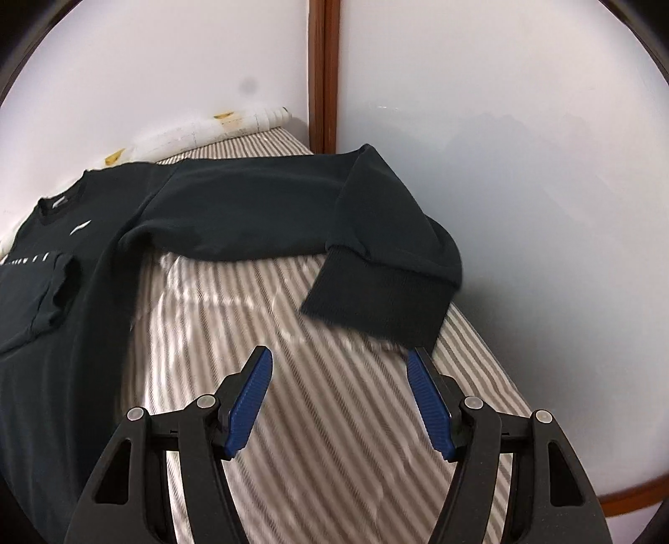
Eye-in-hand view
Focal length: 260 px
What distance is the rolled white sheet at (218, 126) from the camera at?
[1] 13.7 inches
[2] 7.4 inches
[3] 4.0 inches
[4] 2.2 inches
[1]
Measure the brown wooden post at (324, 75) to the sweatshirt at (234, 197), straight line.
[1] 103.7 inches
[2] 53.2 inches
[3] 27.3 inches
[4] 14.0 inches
[4]
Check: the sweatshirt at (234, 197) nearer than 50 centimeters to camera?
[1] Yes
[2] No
[1]
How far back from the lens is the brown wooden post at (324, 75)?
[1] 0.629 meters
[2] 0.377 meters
[2]
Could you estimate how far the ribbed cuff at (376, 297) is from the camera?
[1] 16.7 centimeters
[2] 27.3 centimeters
[1]
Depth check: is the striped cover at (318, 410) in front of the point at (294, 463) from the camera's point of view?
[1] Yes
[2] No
[2]
